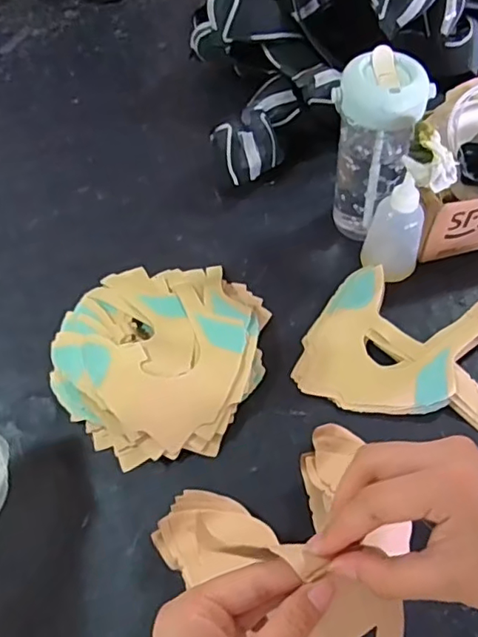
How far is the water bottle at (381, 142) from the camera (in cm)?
61.4
